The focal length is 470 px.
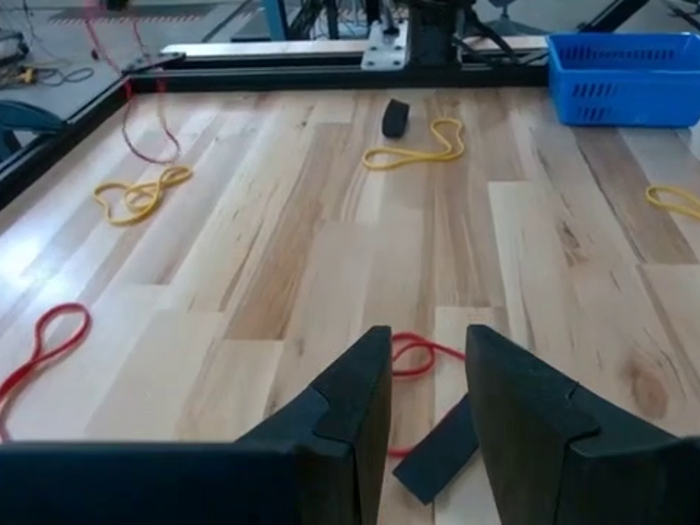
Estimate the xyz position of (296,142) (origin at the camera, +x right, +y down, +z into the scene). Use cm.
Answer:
(-5.1, -11.8, 47.0)

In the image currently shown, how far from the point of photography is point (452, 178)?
394mm

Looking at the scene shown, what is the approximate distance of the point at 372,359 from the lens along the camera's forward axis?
0.09 metres

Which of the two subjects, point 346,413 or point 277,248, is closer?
point 346,413

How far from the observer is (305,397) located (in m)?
0.07

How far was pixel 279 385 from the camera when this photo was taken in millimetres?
258

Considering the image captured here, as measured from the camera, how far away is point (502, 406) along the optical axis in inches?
3.10

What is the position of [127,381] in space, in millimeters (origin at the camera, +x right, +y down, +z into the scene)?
(-122, 66, 271)

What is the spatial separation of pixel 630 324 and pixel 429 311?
118 millimetres

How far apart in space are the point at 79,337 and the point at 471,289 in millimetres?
243

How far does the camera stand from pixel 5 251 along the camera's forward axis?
0.38 metres

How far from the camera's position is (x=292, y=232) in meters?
0.36

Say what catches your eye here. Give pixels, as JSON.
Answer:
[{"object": "red band", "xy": [414, 350]}, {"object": "black band", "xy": [433, 446]}]

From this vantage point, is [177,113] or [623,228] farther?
[177,113]

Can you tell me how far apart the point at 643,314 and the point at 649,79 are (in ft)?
0.81

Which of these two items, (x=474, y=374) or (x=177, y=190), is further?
(x=177, y=190)

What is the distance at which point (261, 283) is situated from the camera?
0.32 meters

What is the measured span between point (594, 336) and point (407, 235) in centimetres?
14.4
